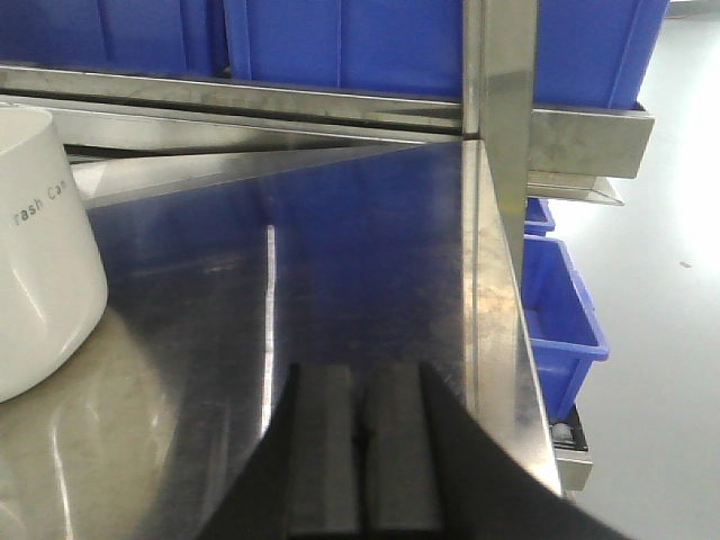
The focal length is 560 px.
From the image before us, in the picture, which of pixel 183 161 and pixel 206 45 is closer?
pixel 183 161

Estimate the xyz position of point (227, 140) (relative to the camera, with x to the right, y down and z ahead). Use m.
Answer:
(-0.135, -0.117, 0.582)

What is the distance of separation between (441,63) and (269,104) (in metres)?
0.187

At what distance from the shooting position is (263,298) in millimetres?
343

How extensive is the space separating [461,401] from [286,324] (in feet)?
0.365

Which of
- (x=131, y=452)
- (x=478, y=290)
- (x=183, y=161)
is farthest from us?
(x=183, y=161)

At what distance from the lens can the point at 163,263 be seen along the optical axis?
39.2cm

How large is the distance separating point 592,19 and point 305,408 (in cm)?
57.1

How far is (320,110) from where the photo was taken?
0.595 metres

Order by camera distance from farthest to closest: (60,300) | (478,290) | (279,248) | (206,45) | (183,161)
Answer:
(206,45) → (183,161) → (279,248) → (478,290) → (60,300)

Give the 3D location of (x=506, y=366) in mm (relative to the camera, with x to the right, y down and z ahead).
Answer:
(73, 57, 273)

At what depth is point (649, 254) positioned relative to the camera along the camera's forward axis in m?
1.620

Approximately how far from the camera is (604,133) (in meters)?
0.571

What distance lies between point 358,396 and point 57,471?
21.0cm

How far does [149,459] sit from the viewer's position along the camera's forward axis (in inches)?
9.74

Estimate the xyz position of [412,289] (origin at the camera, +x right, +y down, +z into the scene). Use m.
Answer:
(0.033, 0.023, 0.336)

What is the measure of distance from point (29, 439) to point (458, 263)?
0.251 metres

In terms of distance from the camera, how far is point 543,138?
0.578 meters

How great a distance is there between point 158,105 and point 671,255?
4.942 ft

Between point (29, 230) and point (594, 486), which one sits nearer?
point (29, 230)

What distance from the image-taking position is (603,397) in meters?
1.187

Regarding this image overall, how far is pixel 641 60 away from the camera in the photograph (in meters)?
0.564

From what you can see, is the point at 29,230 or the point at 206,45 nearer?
the point at 29,230
